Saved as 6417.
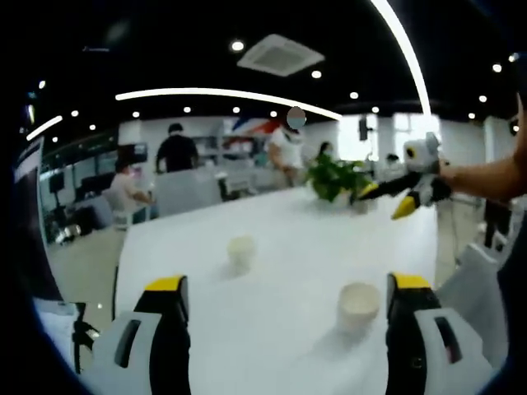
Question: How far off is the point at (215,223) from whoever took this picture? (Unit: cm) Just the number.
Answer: 81

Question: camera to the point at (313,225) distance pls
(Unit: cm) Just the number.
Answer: 77

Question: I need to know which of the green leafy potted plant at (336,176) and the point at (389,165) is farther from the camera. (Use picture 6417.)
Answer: point at (389,165)

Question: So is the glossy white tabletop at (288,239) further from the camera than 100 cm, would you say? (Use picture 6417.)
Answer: no

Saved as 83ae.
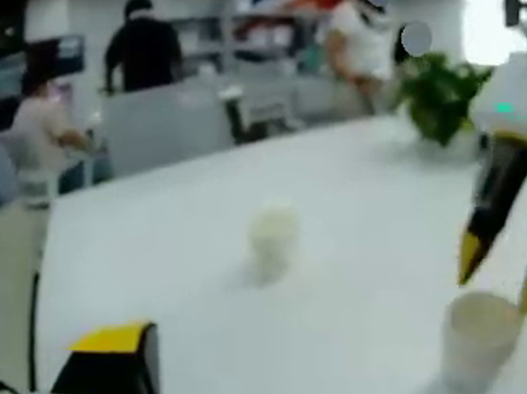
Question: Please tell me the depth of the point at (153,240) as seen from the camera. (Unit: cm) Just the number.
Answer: 67

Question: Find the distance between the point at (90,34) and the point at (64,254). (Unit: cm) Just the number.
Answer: 477

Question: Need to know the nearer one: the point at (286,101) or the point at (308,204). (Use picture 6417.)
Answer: point at (308,204)

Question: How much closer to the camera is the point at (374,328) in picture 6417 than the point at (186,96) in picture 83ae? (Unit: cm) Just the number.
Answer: 95

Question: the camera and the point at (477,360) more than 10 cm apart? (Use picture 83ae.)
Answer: yes

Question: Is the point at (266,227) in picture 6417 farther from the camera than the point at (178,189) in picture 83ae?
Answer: no

